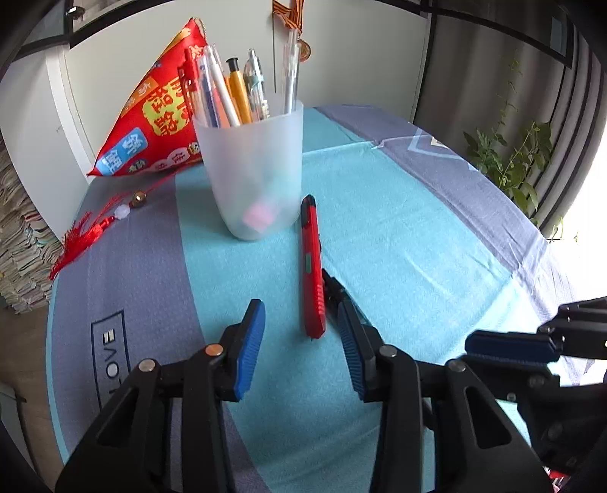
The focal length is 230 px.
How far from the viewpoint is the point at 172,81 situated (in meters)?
0.158

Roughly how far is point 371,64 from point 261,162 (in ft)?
2.184

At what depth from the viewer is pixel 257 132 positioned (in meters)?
0.112

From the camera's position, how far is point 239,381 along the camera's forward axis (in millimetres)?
64

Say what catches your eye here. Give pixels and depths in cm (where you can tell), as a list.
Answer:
- red utility knife (312,265): 15.4 cm
- plant (508,159)
- red pyramid-shaped pouch (159,113): 16.4 cm
- frosted plastic cup (252,170): 13.2 cm
- red tassel (84,235)
- table (436,227): 19.2 cm

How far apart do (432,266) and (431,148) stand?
23.1 cm

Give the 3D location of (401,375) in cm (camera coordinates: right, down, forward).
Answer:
(3.1, 4.1, 6.2)

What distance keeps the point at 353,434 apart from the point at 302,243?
0.136 meters

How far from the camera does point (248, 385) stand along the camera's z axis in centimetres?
7.2

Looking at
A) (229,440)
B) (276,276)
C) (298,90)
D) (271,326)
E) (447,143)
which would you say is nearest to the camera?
(229,440)

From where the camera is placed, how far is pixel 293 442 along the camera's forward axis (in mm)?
91

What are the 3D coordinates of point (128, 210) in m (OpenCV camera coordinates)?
(-0.194, -0.041, 0.199)

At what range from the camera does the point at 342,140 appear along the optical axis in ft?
0.944

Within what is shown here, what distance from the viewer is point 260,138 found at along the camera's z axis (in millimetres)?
116

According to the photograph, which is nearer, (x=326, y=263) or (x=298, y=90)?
(x=326, y=263)

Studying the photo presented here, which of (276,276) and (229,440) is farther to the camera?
(276,276)

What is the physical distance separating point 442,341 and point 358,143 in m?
0.255

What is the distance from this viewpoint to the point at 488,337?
0.284 feet
